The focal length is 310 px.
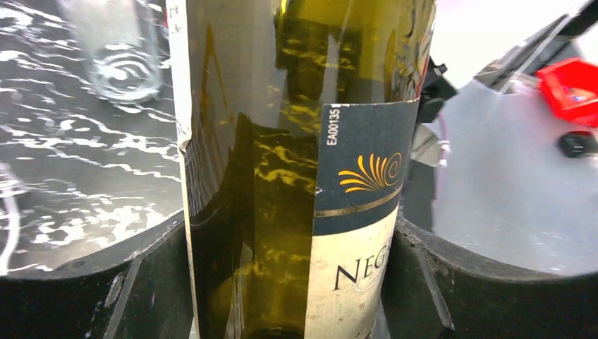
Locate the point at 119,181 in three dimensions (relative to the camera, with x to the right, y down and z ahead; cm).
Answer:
(-21.4, 1.1, 37.3)

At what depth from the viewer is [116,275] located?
0.237 ft

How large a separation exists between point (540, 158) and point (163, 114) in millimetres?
709

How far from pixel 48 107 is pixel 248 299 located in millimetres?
461

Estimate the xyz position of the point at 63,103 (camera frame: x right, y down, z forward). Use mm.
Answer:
(-311, -93, 407)

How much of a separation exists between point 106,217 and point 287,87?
0.36 meters

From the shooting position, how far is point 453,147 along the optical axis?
1.817ft

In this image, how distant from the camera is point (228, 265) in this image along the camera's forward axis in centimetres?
8.1

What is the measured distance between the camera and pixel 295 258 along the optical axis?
0.08 metres

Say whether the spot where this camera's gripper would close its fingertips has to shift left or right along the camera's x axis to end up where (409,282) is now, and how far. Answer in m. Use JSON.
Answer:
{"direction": "right", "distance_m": 0.041}

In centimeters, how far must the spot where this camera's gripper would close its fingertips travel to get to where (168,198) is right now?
27.4

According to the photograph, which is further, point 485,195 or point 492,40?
point 485,195

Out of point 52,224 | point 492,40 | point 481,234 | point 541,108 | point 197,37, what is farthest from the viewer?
point 541,108

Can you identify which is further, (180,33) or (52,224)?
(52,224)

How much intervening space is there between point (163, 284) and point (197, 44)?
7.5 centimetres

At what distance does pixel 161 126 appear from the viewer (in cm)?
42.7

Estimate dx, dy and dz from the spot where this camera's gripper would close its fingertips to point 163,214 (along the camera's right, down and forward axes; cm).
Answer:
(-15.4, 3.3, 21.6)

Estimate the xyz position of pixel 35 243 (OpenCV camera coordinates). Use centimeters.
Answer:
(-27.1, 7.4, 31.7)

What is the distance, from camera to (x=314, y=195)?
71mm

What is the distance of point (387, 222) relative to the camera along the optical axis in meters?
0.09

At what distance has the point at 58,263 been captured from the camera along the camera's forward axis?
313 millimetres

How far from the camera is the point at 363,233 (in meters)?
0.08

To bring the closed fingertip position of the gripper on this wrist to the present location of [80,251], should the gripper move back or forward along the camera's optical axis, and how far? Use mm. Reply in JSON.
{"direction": "forward", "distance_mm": 174}

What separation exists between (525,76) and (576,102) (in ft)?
0.44

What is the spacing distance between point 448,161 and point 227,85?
54.8cm

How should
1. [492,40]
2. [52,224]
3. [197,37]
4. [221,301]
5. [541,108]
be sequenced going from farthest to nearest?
1. [541,108]
2. [492,40]
3. [52,224]
4. [221,301]
5. [197,37]

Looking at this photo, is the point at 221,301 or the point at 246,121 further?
the point at 221,301
